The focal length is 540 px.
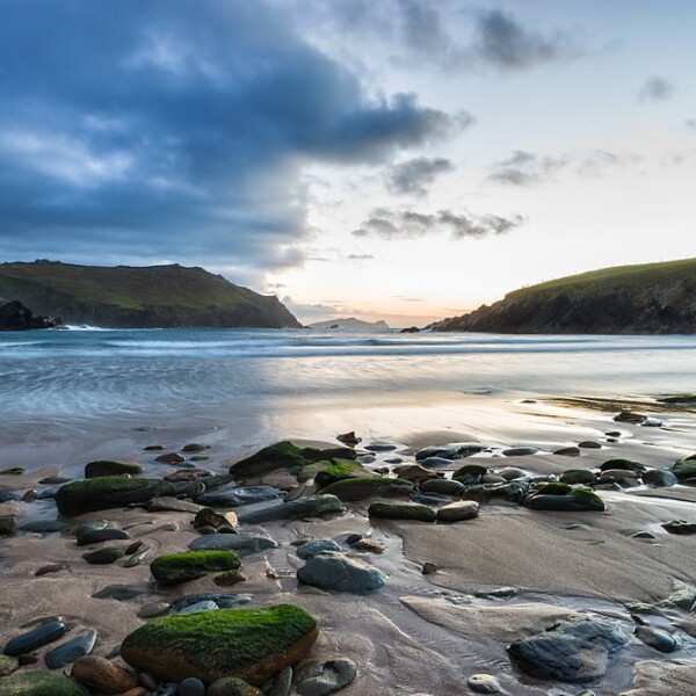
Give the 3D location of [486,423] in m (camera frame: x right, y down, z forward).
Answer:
(2.67, 1.46, 10.30)

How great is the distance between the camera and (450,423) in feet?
33.8

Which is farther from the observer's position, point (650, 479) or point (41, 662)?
point (650, 479)

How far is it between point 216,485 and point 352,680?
4066mm

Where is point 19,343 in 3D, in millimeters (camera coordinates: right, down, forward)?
(-28665, -354, 46719)

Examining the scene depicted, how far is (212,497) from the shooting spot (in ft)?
18.7

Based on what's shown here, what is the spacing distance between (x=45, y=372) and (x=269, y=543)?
2006 cm

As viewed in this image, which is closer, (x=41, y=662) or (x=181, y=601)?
(x=41, y=662)

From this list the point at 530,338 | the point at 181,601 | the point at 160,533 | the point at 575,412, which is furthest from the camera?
the point at 530,338

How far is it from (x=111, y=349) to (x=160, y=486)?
3752 centimetres

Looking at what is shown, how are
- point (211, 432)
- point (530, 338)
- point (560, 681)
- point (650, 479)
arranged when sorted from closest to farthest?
point (560, 681), point (650, 479), point (211, 432), point (530, 338)

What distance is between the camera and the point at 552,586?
355cm

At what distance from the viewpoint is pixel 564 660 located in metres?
2.64

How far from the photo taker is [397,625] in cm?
307

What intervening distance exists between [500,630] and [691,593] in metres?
1.37

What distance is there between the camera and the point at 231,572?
3721 mm

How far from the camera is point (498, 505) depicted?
538 centimetres

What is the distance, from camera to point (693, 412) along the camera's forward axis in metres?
11.6

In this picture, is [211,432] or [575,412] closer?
[211,432]

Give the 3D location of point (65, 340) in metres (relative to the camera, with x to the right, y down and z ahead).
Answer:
(-29.17, -0.78, 55.34)

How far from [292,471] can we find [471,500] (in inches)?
96.0

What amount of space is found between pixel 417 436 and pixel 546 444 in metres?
2.10

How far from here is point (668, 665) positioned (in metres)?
2.61
